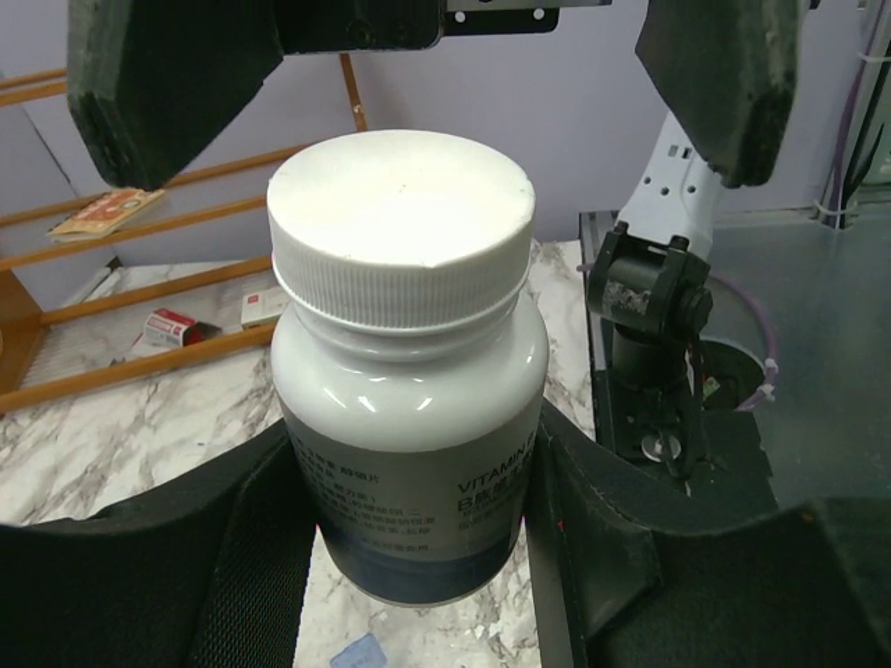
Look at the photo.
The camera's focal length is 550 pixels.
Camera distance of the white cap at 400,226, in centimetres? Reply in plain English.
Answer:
The white cap at 400,226 appears at a camera distance of 7.1cm.
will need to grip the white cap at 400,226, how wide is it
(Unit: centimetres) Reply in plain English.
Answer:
The true width of the white cap at 400,226 is 3.4cm.
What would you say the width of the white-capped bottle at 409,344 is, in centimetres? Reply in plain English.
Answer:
A grasp on the white-capped bottle at 409,344 requires a jaw opening of about 4.6cm.
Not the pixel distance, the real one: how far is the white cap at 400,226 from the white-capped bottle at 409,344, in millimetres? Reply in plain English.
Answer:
A straight line from the white cap at 400,226 to the white-capped bottle at 409,344 would be 16mm long.
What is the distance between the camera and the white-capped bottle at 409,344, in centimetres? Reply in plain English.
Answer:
The white-capped bottle at 409,344 is at a depth of 7.6cm.
